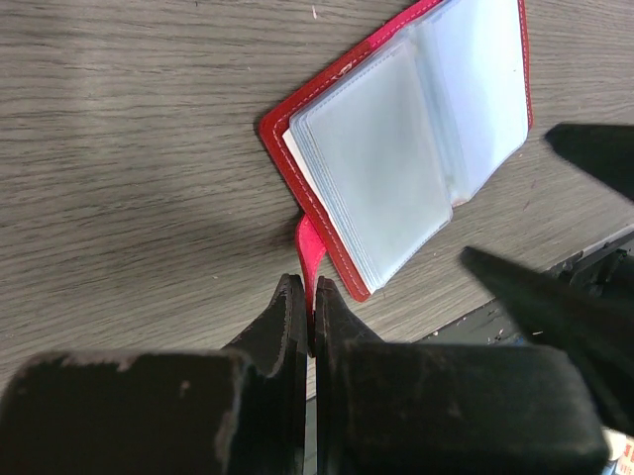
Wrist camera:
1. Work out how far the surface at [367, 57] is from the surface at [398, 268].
They're about 4.0 inches apart.
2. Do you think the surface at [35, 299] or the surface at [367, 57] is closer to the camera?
Pretty sure it's the surface at [35, 299].
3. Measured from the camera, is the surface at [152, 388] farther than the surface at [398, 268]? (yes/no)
No
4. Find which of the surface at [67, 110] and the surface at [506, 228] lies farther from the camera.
That's the surface at [506, 228].
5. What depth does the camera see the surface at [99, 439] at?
Maybe 1.2 inches.
